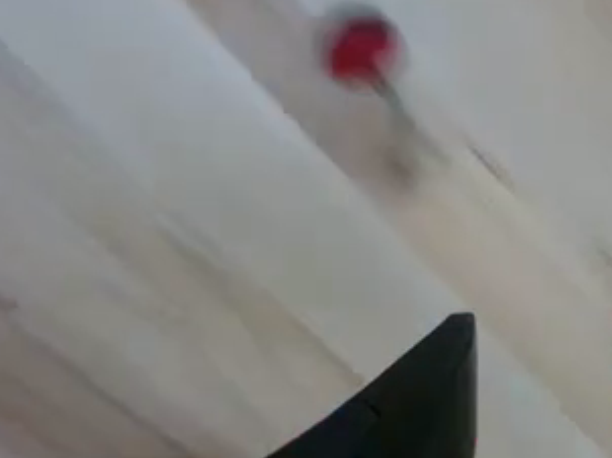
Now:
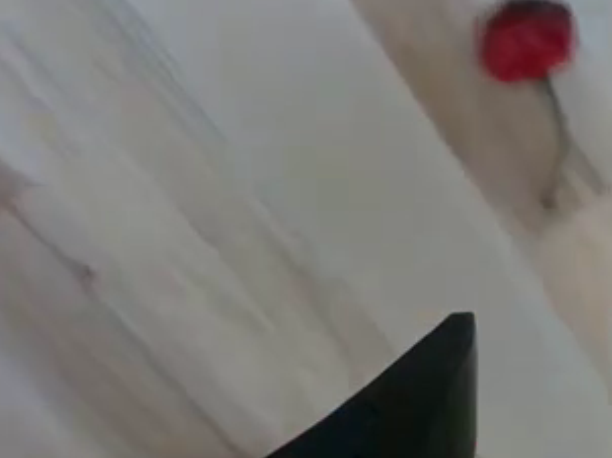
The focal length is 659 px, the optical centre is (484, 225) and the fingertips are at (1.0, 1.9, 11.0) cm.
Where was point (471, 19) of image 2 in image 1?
[312, 36]
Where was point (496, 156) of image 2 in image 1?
[353, 141]
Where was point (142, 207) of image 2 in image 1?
[51, 234]
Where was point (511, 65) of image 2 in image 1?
[353, 66]
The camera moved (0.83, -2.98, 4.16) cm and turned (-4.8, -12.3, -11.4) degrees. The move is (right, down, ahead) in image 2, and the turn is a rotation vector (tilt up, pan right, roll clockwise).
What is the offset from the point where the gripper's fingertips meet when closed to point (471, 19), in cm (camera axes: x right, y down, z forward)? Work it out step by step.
Match in image 1: (312, 36)
Lens distortion: small
With the camera's turn undone = (312, 36) rotated by (4.8, 12.3, 11.4) degrees = (499, -36)
Disparity in y = -36 − 19 = -55 px
Pixels from centre = -36 − 225 = -261 px
Depth = (focal length × move down − pixels from centre × move ahead) ÷ disparity = (659 × (-2.98) − (-261) × 4.16) ÷ (-55) = (-1963.82 − (-1085.76)) ÷ (-55) = -878.06 ÷ (-55) = 16.0 cm
Right of the camera = (x − centre x) × depth ÷ focal length = (471 − 484) × 16.0 ÷ 659 = -0.3 cm
Down from the camera = (y − centre y) × depth ÷ focal length = (19 − 225) × 16.0 ÷ 659 = -5.0 cm
From the fingertips = (right, down, depth) − fingertips = (-0.3, -5.0, 16.0) − (1.0, 1.9, 11.0) = (-1.3, -6.9, 5.0) cm
Between the fingers? no
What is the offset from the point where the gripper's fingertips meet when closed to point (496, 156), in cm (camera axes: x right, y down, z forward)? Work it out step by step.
Match in image 1: (353, 141)
Lens distortion: small
With the camera's turn undone = (353, 141) rotated by (4.8, 12.3, 11.4) degrees = (519, 76)
Disparity in y = 76 − 156 = -80 px
Pixels from centre = 76 − 225 = -149 px
Depth = (focal length × move down − pixels from centre × move ahead) ÷ disparity = (659 × (-2.98) − (-149) × 4.16) ÷ (-80) = (-1963.82 − (-619.84)) ÷ (-80) = -1343.98 ÷ (-80) = 16.8 cm
Right of the camera = (x − centre x) × depth ÷ focal length = (496 − 484) × 16.8 ÷ 659 = 0.3 cm
Down from the camera = (y − centre y) × depth ÷ focal length = (156 − 225) × 16.8 ÷ 659 = -1.8 cm
From the fingertips = (right, down, depth) − fingertips = (0.3, -1.8, 16.8) − (1.0, 1.9, 11.0) = (-0.7, -3.7, 5.8) cm
Between the fingers? no
